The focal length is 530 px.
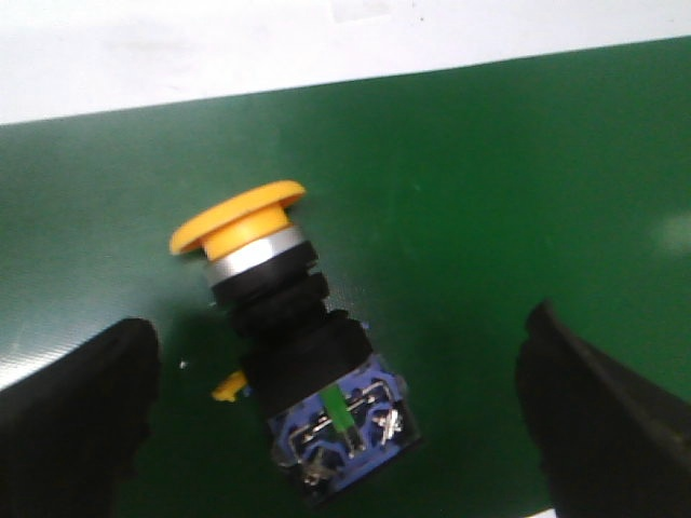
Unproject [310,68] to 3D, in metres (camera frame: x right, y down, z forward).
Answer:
(-0.017, -0.080, 0.256)

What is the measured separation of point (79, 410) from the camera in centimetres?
8.2

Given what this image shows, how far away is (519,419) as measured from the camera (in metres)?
0.17

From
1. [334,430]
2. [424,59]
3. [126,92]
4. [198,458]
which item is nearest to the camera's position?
[334,430]

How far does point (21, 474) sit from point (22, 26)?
22.5cm

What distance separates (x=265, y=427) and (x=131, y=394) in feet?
0.21

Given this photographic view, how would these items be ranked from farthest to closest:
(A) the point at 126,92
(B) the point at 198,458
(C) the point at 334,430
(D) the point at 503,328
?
(A) the point at 126,92 > (D) the point at 503,328 > (B) the point at 198,458 > (C) the point at 334,430

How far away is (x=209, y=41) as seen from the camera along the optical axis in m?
0.25

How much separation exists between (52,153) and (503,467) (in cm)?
16.7

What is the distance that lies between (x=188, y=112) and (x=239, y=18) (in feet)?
0.35

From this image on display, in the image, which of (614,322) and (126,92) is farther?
(126,92)

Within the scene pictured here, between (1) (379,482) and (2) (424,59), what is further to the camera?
(2) (424,59)

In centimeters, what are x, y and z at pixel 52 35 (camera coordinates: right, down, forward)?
(-12.8, -8.7, 23.3)

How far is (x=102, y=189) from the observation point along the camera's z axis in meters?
0.16

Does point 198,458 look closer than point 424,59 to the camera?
Yes

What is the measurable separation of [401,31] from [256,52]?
7.4 cm

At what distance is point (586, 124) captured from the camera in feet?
0.64

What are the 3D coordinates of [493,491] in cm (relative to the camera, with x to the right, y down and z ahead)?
(4.5, 7.9, 16.5)

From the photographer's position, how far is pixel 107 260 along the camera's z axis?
15.6 cm

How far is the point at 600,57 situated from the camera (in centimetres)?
20.1

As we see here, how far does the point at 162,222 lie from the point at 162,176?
0.01 m

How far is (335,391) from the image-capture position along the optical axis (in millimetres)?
128

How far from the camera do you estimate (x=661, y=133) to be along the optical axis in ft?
0.66
